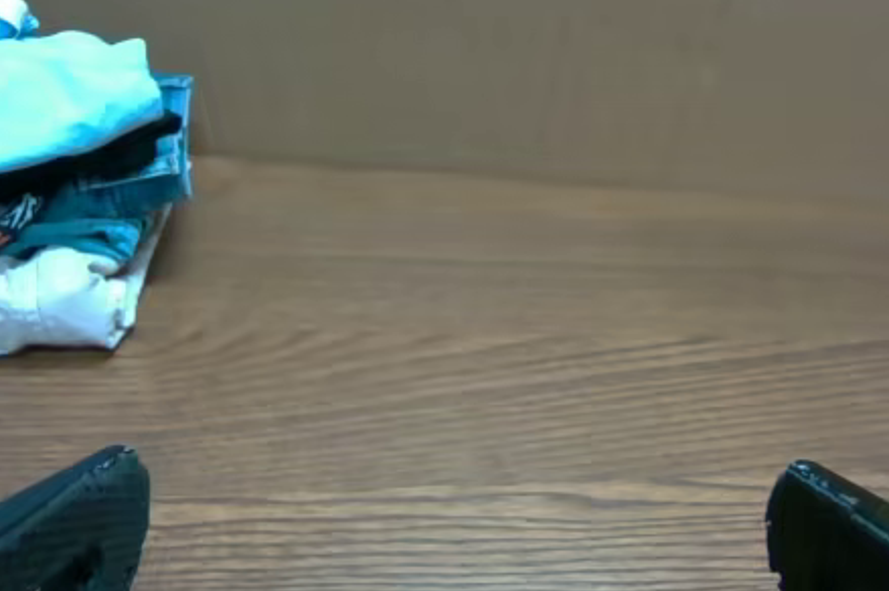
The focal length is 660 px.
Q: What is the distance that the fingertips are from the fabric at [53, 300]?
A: 30.3 cm
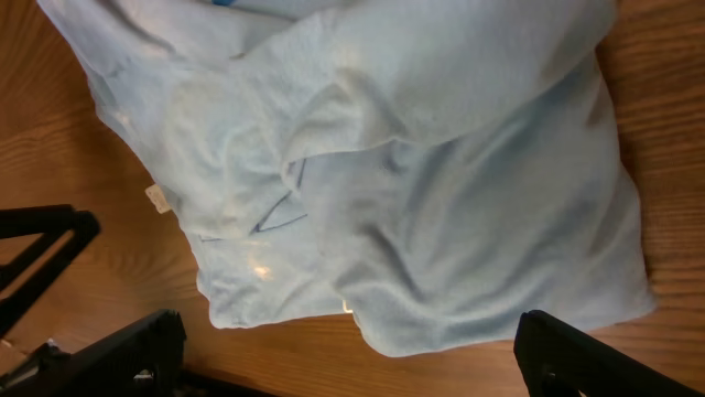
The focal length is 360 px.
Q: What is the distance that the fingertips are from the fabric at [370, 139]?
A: 10.9 cm
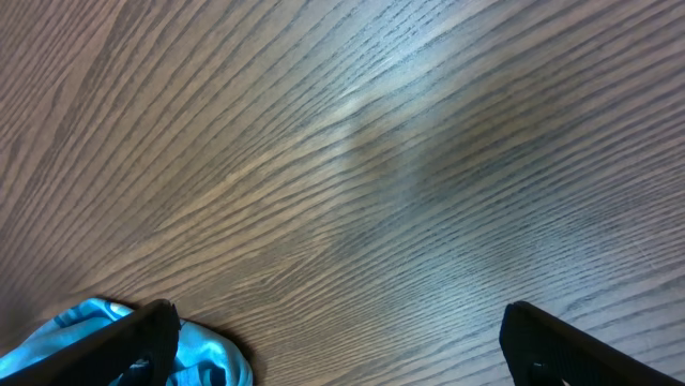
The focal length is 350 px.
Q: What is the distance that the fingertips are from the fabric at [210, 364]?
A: 23.3 cm
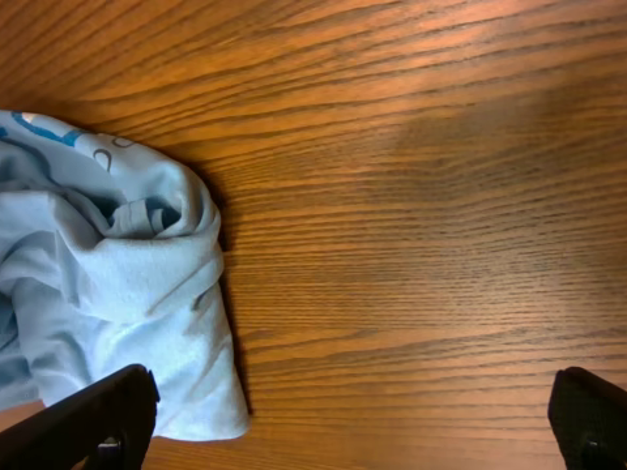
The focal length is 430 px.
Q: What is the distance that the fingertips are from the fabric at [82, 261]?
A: 19.5 cm
